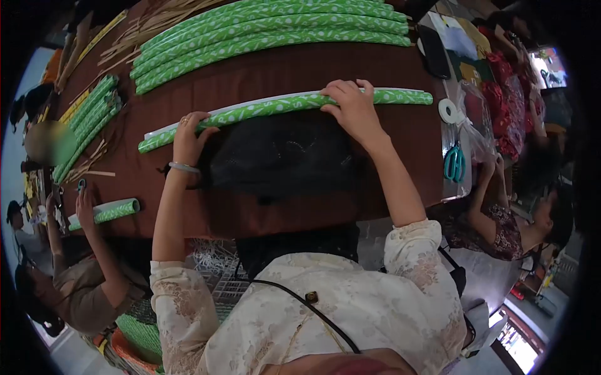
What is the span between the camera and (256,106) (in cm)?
33.3

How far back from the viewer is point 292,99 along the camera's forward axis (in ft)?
1.089

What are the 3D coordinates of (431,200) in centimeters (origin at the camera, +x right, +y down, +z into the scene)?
(34.5, 2.5, 39.6)

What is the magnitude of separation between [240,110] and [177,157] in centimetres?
15.1

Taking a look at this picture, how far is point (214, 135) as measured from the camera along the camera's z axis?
0.349 meters

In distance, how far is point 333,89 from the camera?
29.0cm

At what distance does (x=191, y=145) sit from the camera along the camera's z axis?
32.3 centimetres

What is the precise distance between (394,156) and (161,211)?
431 mm

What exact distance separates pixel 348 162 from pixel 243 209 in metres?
0.226

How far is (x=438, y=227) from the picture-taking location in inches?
11.48

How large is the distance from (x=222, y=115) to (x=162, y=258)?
0.964 ft

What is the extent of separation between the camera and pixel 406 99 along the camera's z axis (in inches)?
12.81

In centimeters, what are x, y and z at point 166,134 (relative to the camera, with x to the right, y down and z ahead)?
(-28.3, -12.4, 34.1)

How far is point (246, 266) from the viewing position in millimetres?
514

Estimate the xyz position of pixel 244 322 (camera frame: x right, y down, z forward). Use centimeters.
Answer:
(-6.8, 17.8, 21.0)

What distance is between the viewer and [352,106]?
0.922 ft
